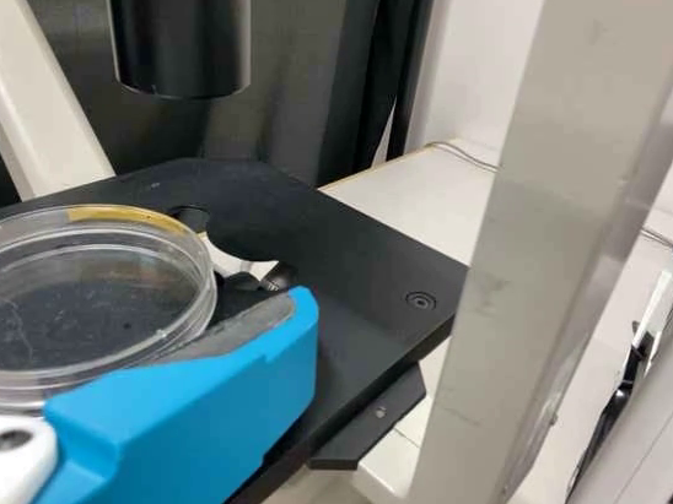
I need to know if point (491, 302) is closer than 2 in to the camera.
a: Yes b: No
b
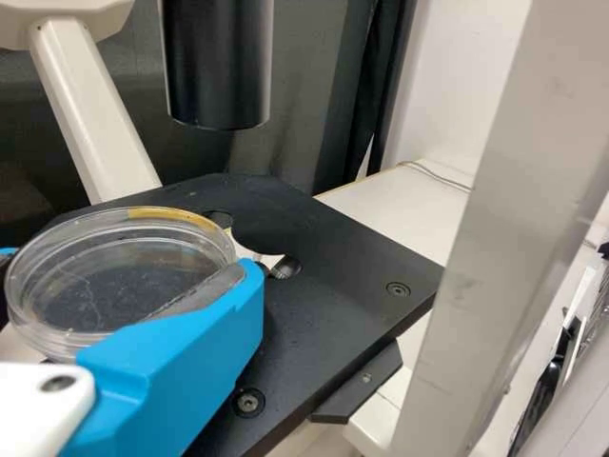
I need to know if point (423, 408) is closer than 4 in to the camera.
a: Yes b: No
b
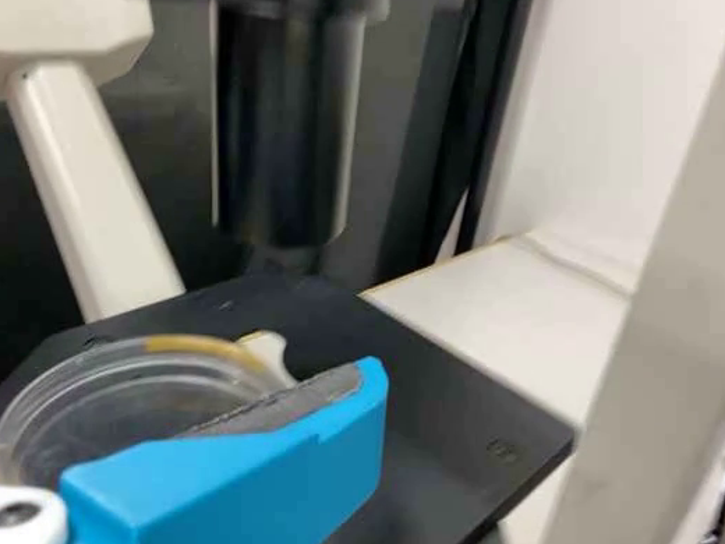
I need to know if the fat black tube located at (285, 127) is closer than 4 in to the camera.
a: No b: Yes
a
